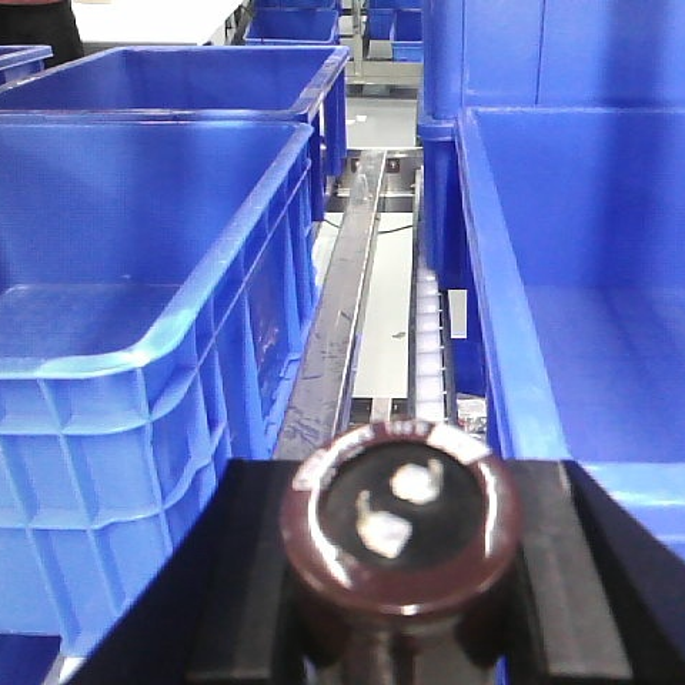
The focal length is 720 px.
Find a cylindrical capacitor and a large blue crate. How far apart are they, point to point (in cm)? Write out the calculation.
Cylindrical capacitor: pixel (403, 514), depth ≈ 9.0 cm
Large blue crate: pixel (130, 293), depth ≈ 67.3 cm
Gap in the image plane ≈ 25.5 cm
Depth gap = 67.3 − 9.0 = 58.3 cm
Straight-line distance = √(gap in the image plane² + depth gap²) = √(25.5² + 58.3²) = 63.6 cm
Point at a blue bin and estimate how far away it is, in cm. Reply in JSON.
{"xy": [665, 274], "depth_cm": 66.0}
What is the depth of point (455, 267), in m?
0.70
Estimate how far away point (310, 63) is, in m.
0.97
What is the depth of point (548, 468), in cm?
11.6
